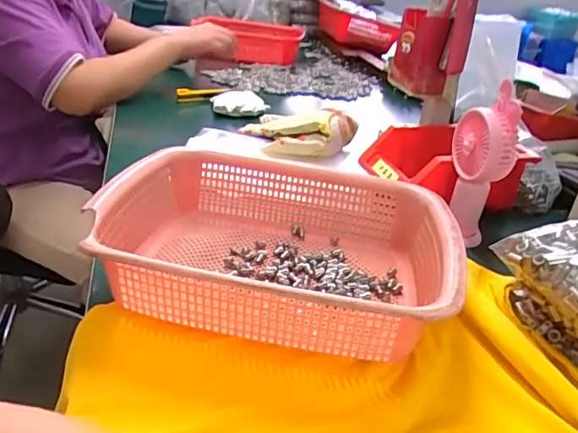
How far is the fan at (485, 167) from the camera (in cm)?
54.1
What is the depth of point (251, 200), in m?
0.410
